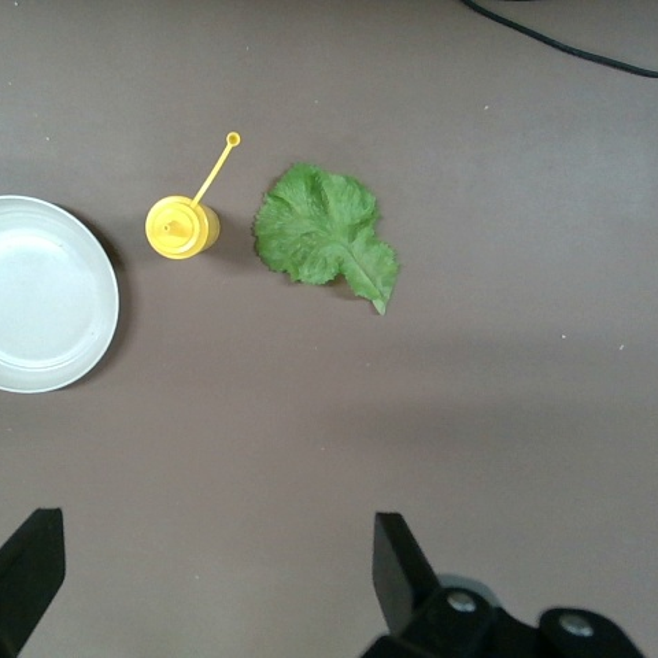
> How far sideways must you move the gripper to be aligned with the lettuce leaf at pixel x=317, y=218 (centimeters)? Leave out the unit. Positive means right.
7.2
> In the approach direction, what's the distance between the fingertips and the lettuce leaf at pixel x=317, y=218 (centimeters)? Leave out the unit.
37.5
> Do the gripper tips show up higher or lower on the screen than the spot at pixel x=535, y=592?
higher
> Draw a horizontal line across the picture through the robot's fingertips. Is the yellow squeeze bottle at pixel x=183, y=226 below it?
no
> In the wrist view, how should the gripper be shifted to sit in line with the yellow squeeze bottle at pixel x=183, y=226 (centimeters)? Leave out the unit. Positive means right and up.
(-4.2, 10.9)
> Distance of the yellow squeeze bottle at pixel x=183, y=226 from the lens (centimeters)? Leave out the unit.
38.8
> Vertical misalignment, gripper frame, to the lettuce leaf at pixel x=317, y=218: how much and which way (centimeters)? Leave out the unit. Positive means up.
12.8
